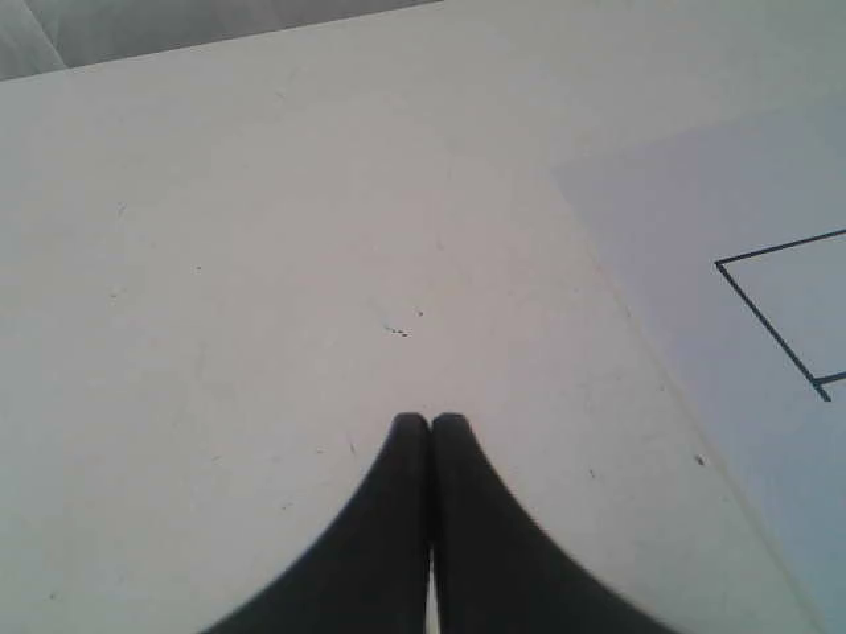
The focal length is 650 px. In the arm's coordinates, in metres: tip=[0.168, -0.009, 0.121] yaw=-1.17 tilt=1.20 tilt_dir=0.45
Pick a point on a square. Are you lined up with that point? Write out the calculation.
Square: pixel (787, 311)
Spot straight below the gripper: below the image
Error right in the image ≈ 0.149 m
Error up in the image ≈ 0.146 m
Image right, in the arm's axes = (cos(yaw), sin(yaw)) = (cos(-1.17), sin(-1.17)) = (0.390, -0.921)
Image up, in the arm's axes = (-sin(yaw), cos(yaw)) = (0.921, 0.390)
Move = error right × image right + error up × image up = 0.149 × (0.390, -0.921) + 0.146 × (0.921, 0.390) = (0.193, -0.080) m
New position = tip + move = (0.168, -0.009) + (0.193, -0.080) = (0.361, -0.089) m
Distance to move = √(0.193² + (-0.080)²) = 0.209 m
Lined up (within 0.02 m)? 0.209 ≥ 0.02, so no
